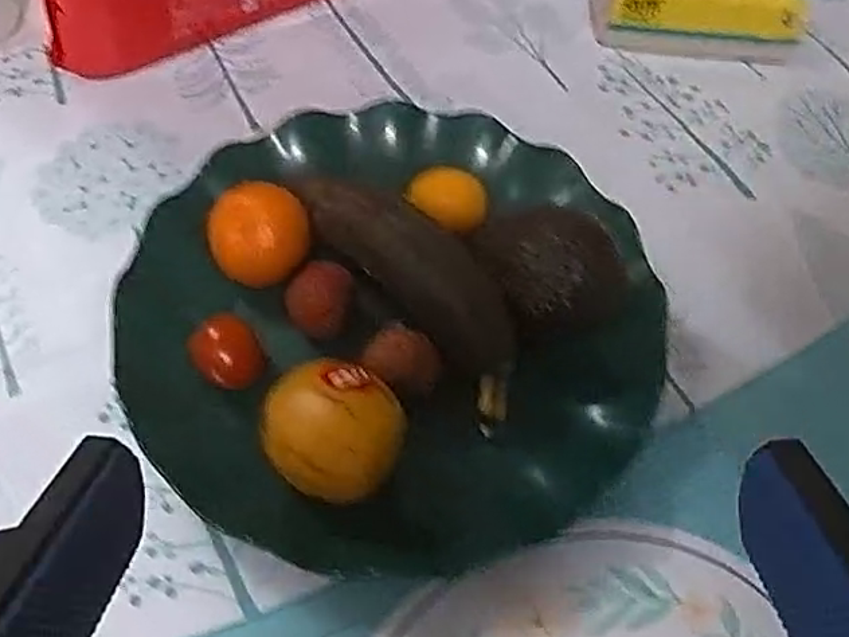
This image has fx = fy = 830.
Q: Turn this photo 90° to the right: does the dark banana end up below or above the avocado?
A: above
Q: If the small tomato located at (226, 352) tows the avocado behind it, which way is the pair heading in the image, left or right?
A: left
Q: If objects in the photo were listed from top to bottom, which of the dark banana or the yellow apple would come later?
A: the yellow apple
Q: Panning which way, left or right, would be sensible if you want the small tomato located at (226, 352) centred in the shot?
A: left
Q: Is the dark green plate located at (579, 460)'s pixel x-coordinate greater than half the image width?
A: yes
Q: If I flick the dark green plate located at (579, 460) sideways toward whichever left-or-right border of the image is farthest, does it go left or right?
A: left
